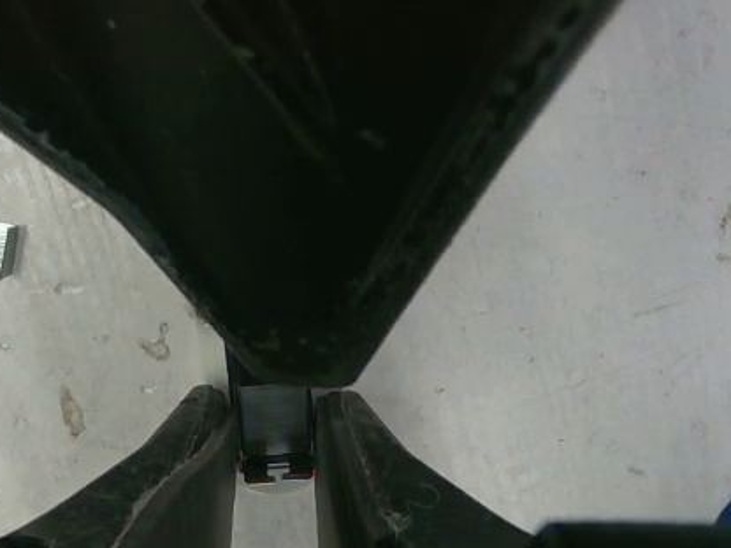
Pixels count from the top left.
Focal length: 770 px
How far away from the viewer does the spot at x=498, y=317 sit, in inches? 6.3 in, roughly.
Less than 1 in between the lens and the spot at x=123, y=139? No.
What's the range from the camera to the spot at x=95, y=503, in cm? I'd say 8.1 cm.
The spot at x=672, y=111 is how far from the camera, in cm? Somewhere near 15.6 cm.
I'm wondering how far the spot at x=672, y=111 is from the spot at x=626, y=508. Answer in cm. Best guess: 8.4 cm.
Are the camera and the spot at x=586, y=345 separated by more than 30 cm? No.
